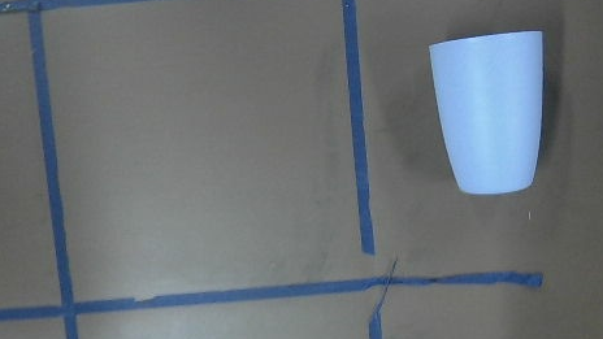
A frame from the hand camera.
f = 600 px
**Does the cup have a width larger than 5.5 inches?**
no

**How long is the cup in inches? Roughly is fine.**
The overall length of the cup works out to 4 inches.

